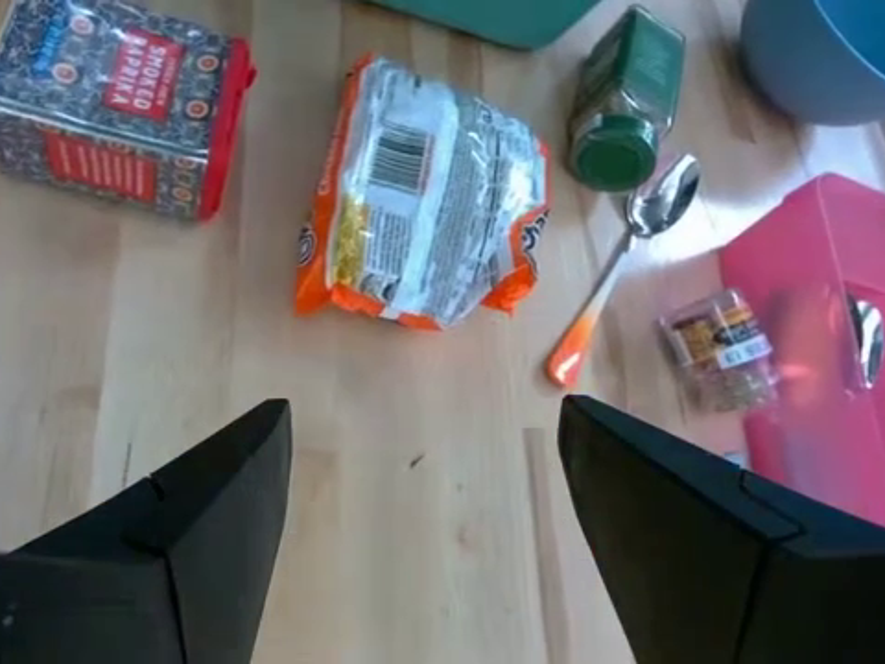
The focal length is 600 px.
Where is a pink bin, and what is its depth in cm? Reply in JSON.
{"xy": [871, 449], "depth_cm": 26.4}
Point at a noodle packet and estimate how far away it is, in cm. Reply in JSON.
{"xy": [419, 237], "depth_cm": 24.8}
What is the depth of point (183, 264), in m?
0.24
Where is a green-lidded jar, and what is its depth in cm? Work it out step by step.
Location: (633, 67)
Edges: (577, 89), (675, 110)
Apparent size = √((675 - 577)² + (110 - 89)²) = 100 px
Real size ≈ 5.5 cm
Depth = focal length · real size / apparent size = 600 · 5.5 / 100 = 33.0 cm
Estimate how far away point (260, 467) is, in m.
0.08
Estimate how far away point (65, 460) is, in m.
0.20
